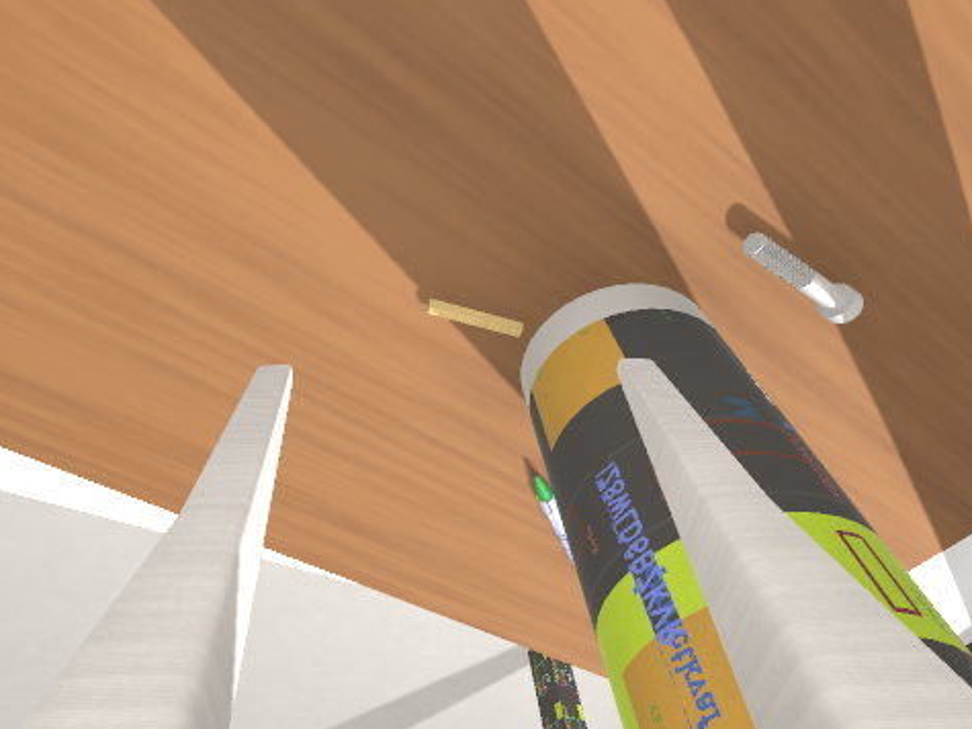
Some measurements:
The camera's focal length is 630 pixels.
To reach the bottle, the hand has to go right.
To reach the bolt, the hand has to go right.
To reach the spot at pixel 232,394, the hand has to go left.
